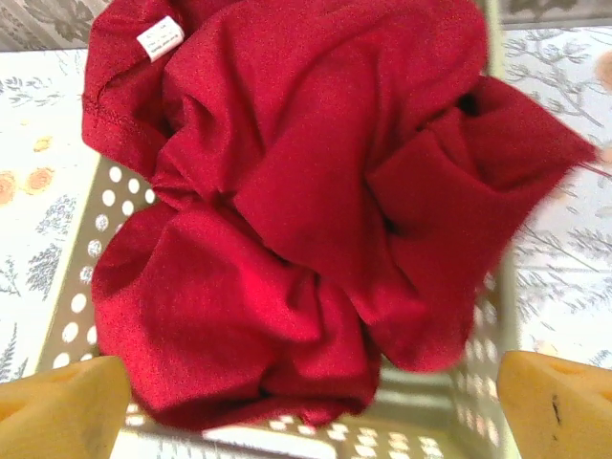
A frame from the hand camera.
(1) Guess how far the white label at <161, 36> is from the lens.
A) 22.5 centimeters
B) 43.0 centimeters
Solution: A) 22.5 centimeters
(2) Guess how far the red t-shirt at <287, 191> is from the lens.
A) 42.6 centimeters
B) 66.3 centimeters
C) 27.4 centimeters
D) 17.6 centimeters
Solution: D) 17.6 centimeters
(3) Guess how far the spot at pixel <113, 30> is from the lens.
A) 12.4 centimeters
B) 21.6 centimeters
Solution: B) 21.6 centimeters
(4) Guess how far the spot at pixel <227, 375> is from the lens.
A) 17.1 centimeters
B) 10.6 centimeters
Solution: A) 17.1 centimeters
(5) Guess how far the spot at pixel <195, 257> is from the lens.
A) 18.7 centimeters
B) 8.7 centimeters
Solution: A) 18.7 centimeters
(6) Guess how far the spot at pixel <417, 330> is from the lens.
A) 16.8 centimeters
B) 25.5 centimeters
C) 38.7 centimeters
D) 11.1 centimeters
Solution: A) 16.8 centimeters
